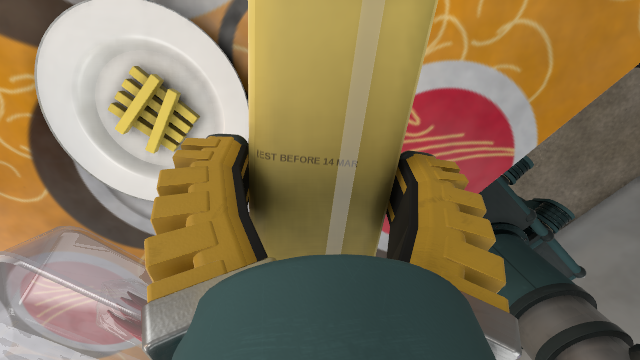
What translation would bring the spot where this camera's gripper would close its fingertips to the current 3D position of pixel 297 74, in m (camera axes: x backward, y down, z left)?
(0.030, -0.037, 0.009)

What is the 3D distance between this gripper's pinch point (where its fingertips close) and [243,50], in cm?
16.9

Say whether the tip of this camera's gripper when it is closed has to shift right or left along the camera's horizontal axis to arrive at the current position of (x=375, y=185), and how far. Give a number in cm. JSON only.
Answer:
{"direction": "right", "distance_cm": 2.2}

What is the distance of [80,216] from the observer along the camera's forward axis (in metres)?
0.281

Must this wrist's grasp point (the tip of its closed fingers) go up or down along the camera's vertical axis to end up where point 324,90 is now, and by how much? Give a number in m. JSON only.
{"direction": "up", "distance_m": 0.032}

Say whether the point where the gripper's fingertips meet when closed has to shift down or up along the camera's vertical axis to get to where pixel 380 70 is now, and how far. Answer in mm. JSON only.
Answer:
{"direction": "up", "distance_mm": 39}

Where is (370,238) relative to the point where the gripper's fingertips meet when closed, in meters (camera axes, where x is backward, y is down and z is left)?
(-0.002, 0.027, -0.023)

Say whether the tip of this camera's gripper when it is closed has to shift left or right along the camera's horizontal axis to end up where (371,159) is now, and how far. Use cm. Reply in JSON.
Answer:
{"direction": "right", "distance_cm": 2.0}

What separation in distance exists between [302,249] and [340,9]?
0.095 metres

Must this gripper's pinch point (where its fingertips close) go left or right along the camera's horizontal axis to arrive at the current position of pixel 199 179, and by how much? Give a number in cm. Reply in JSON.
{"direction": "left", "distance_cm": 4.0}

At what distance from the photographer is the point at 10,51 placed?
0.216m

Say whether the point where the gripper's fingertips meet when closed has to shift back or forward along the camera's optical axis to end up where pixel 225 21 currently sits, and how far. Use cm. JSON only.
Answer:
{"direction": "forward", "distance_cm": 9.6}

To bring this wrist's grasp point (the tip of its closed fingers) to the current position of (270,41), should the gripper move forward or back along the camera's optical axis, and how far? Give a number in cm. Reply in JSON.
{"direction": "back", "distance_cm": 3.4}

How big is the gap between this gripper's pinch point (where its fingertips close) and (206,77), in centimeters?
16.4

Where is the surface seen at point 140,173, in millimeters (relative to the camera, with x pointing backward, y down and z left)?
(-250, -6, 174)

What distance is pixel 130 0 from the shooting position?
7.52 inches

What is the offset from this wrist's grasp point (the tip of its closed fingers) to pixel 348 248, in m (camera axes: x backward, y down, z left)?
(-0.002, 0.031, -0.012)

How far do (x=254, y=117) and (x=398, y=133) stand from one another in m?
0.056

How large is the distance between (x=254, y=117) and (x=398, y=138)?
56 millimetres

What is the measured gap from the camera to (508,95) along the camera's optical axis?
0.251 m
